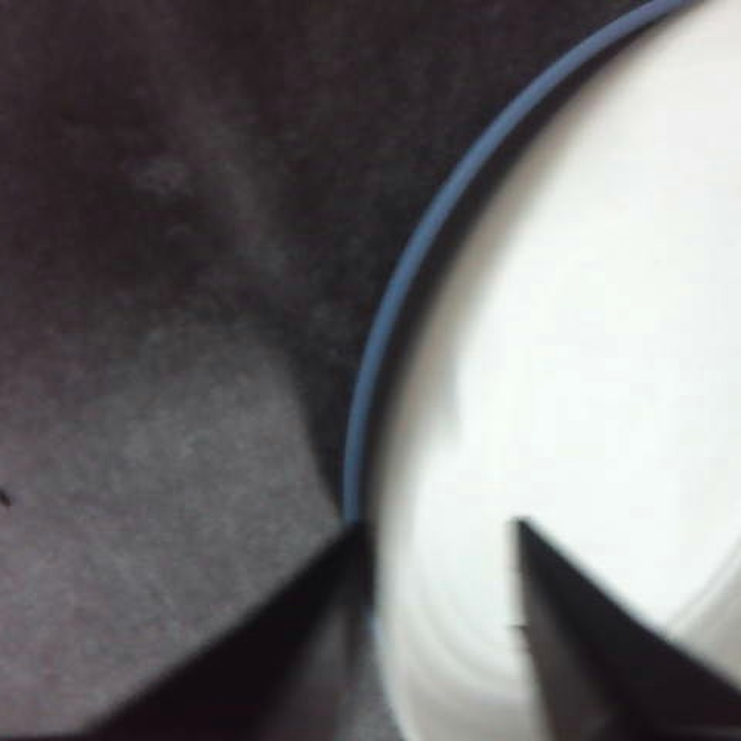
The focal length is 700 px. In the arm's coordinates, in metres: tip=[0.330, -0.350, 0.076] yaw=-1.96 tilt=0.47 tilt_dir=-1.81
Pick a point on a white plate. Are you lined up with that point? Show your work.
White plate: pixel (667, 362)
Spot straight below the gripper: (364, 453)
Error right in the picture ≈ 0.085 m
Error up in the picture ≈ 0.011 m
Picture right, in the arm's axes = (cos(yaw), sin(yaw)) = (cos(-1.96), sin(-1.96)) = (-0.379, -0.925)
Picture up, in the arm's axes = (-sin(yaw), cos(yaw)) = (0.925, -0.379)
Move = error right × picture right + error up × picture up = 0.085 × (-0.379, -0.925) + 0.011 × (0.925, -0.379) = (-0.022, -0.083) m
Target = tip + move = (0.330, -0.350) + (-0.022, -0.083) = (0.308, -0.433) m
Length of the move = √((-0.022)² + (-0.083)²) = 0.086 m
Lined up (within 0.02 m)? 0.086 ≥ 0.02, so no
